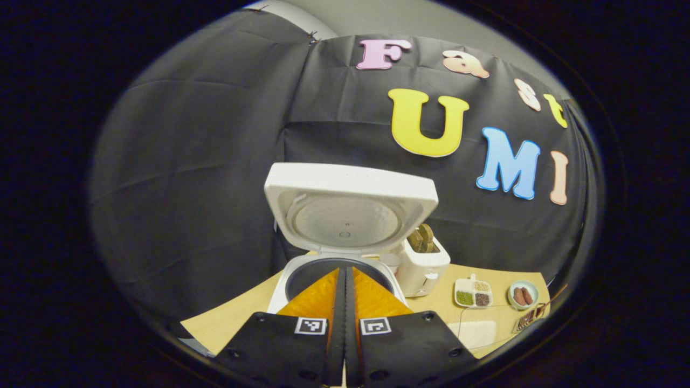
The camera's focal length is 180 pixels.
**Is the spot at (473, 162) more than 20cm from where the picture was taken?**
yes

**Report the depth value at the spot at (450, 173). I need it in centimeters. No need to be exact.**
62cm

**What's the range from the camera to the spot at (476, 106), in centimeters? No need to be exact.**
50cm

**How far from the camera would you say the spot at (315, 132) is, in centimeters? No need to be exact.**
82cm

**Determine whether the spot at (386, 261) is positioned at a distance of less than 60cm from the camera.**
yes

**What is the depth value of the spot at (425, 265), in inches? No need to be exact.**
15in

